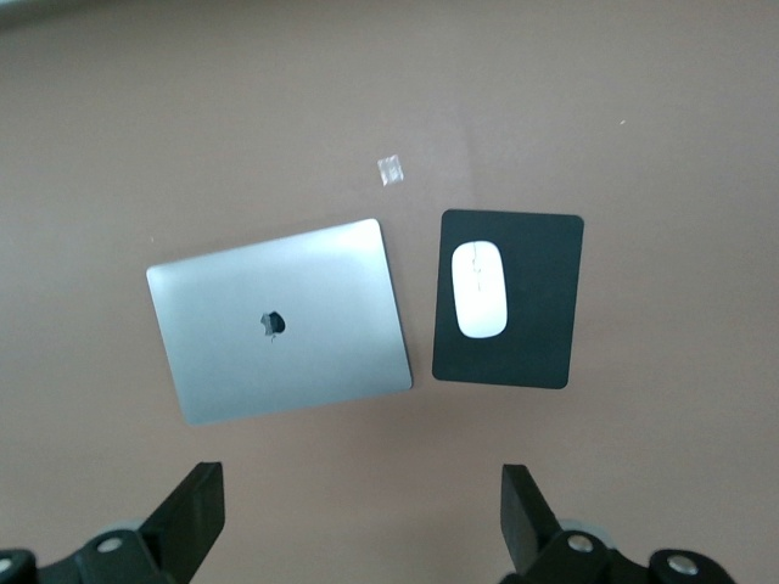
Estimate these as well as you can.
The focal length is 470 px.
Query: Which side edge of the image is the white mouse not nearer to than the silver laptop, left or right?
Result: left
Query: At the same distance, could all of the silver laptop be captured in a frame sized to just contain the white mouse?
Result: no
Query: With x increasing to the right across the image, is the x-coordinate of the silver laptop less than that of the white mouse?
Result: yes
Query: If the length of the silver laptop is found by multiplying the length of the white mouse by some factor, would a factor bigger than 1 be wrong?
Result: no
